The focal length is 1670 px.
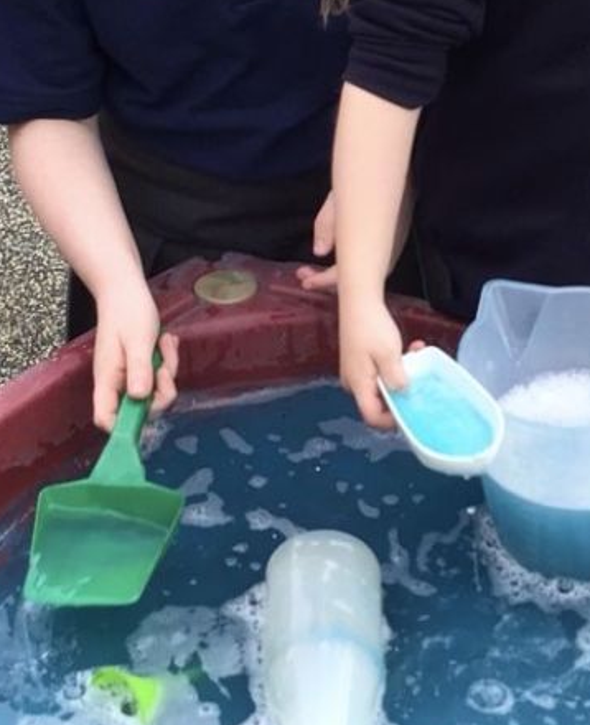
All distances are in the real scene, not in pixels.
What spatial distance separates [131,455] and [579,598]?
333mm

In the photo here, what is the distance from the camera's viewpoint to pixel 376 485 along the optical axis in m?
1.29

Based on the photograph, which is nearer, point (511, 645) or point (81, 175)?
point (511, 645)

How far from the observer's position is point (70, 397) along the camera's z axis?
129cm

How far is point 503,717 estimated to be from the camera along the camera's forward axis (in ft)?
3.63

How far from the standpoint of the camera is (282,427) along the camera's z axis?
1349 mm

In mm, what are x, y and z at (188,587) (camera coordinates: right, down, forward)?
(-75, 160, 1216)

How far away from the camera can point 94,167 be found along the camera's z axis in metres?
1.41

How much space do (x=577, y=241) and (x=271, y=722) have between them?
457 millimetres

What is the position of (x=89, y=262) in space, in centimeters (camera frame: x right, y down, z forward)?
(-16, -8, 134)

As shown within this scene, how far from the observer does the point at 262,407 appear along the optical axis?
53.8 inches

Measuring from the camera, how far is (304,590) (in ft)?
3.82

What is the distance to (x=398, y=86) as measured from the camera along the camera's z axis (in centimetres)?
121

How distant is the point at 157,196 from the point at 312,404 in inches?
11.0

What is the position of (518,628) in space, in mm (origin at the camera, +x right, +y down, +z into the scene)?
(154, 183, 1163)

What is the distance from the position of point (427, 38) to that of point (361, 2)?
6 cm

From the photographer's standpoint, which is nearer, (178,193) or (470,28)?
(470,28)

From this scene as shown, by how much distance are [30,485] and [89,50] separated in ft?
1.23

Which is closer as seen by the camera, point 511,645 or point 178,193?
point 511,645

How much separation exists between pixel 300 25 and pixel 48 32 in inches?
8.2

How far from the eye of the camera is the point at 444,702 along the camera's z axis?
112 cm
